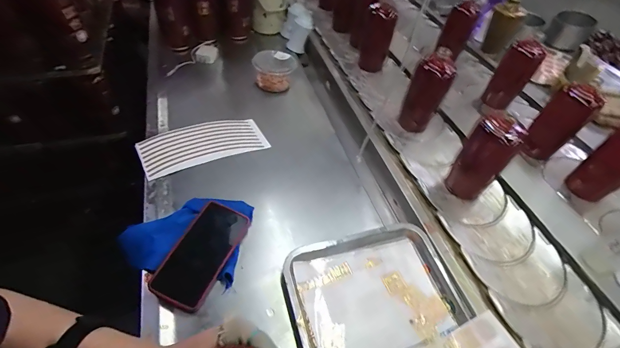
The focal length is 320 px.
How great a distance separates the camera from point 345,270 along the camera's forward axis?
0.518 m

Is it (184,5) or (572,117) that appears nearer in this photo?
(572,117)

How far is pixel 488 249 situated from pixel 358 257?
23.6 cm

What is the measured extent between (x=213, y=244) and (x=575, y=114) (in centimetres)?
76.1

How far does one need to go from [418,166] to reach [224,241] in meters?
0.425

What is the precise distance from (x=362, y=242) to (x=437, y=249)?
0.130 metres

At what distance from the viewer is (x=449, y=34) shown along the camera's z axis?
36.34 inches

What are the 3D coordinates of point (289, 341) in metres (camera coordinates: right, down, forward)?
(-0.029, 0.237, 0.448)

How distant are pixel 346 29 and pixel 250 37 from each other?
0.313m

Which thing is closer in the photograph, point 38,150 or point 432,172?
point 432,172

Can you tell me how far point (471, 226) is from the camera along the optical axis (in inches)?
23.27

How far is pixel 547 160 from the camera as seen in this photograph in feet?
2.426

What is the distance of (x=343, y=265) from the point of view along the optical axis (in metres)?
0.522

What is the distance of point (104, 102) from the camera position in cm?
84.6

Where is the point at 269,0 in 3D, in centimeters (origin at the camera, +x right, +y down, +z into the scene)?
(-12.3, -52.8, 96.1)

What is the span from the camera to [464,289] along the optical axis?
505 mm

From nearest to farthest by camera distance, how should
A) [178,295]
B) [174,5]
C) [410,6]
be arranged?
[178,295] < [174,5] < [410,6]

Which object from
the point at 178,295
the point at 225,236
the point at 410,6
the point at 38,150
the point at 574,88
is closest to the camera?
the point at 178,295

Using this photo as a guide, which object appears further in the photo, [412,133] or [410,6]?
[410,6]

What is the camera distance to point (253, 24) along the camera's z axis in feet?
3.273

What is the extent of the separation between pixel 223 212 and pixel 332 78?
549 millimetres

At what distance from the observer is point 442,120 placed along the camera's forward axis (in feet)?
2.507

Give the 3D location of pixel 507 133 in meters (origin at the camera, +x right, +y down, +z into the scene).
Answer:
(0.335, -0.068, 0.538)
